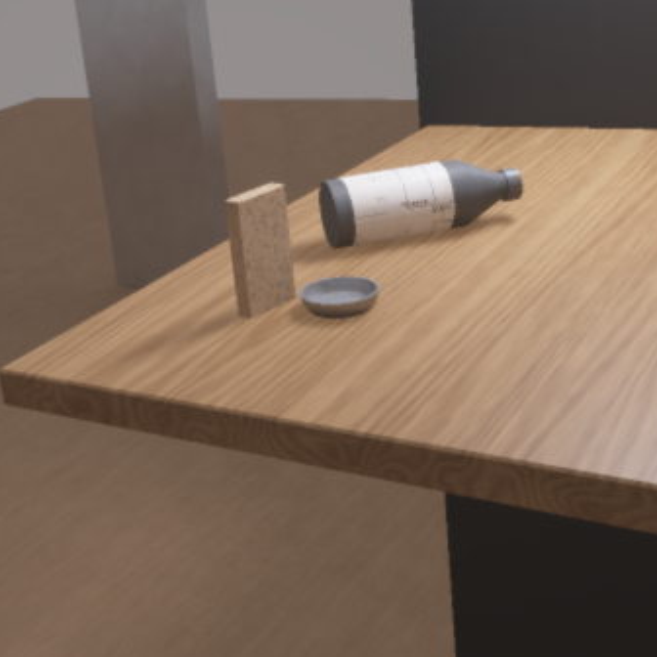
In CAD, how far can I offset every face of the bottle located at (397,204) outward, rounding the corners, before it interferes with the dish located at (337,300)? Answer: Roughly 9.2 centimeters.
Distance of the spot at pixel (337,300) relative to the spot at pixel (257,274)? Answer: Roughly 6.7 centimeters.
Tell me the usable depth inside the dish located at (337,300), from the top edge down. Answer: Roughly 1.1 centimeters.
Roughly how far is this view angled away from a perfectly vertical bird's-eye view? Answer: Roughly 68°.
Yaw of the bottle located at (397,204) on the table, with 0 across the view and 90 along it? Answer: Roughly 16°.
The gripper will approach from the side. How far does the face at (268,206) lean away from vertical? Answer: Roughly 0°.
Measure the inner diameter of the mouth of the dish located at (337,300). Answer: Roughly 5.8 centimeters.
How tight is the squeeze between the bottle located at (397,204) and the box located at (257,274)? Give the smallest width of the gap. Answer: Roughly 9.7 centimeters.
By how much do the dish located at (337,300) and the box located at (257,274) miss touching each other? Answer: Roughly 1.5 centimeters.
